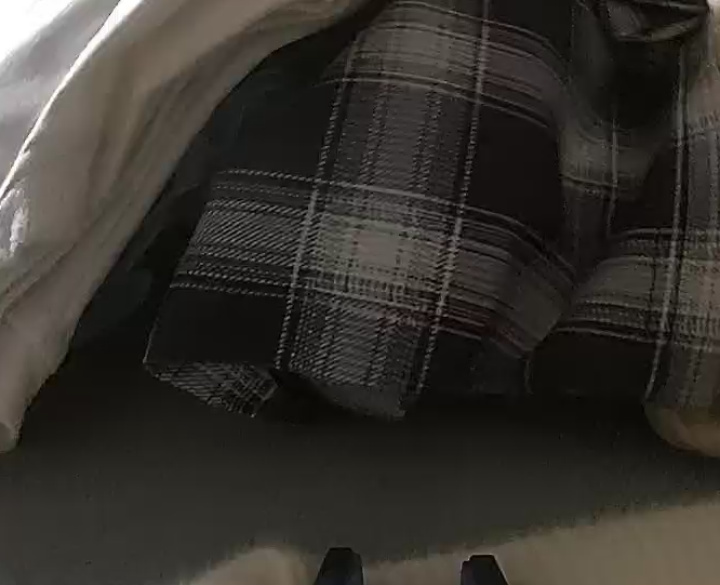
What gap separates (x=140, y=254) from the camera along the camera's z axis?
7.83 inches

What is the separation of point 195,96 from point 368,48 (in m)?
0.045

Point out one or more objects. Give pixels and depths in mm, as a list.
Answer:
- dark plaid shirt (458, 197): 186 mm
- white sweatshirt (102, 133): 180 mm
- cream knit garment (675, 575): 161 mm

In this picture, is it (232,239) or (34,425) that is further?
(34,425)

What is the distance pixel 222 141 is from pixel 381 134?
3.9cm

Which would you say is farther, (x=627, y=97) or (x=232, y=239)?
(x=627, y=97)

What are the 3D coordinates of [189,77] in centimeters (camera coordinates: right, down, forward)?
(-4.0, -5.1, 18.5)

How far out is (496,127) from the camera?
0.195 meters

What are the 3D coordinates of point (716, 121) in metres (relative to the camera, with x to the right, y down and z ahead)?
(0.095, -0.048, 0.200)

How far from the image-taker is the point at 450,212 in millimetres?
185

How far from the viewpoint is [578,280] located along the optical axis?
19.7cm

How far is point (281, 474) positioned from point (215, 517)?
0.068ft

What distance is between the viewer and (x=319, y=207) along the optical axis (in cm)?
18.4

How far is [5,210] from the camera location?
0.183 meters

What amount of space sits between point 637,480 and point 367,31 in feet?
0.434

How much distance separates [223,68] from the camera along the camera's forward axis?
189mm

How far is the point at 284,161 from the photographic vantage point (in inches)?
7.36
